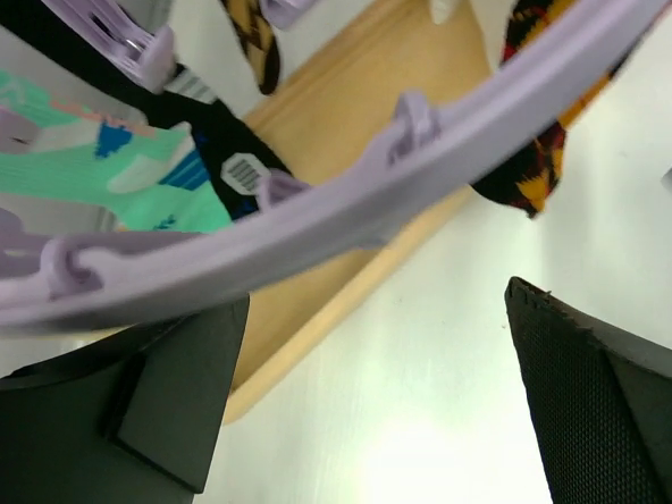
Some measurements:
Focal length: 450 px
- the sock located at 223,137 offset from gripper (L/R): Left: 15.1 cm.
- fingertip plane to the sock located at 223,137: 27.8 cm.
